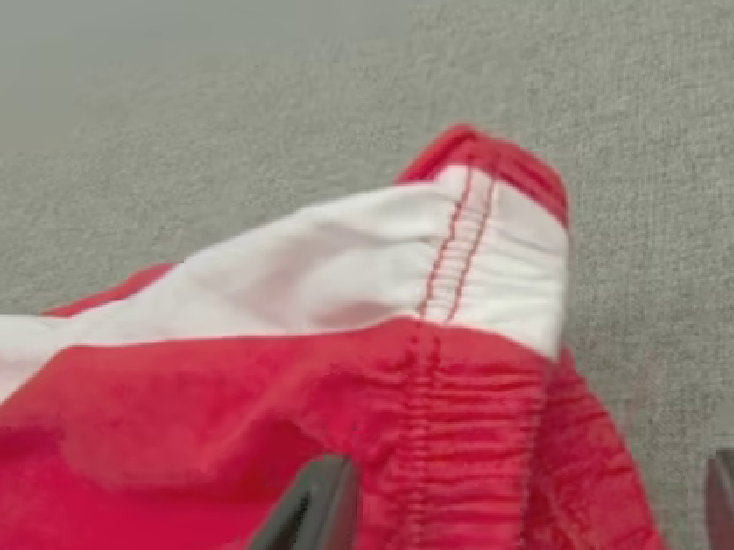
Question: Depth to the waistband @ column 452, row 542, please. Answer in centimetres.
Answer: About 9.8cm

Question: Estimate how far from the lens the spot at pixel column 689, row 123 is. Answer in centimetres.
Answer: About 19.9cm

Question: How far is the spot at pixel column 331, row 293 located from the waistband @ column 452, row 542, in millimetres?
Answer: About 37mm

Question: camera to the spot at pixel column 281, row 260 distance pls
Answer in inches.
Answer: About 4.8in

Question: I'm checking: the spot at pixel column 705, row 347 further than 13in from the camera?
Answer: No

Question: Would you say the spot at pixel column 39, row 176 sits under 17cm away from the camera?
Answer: No

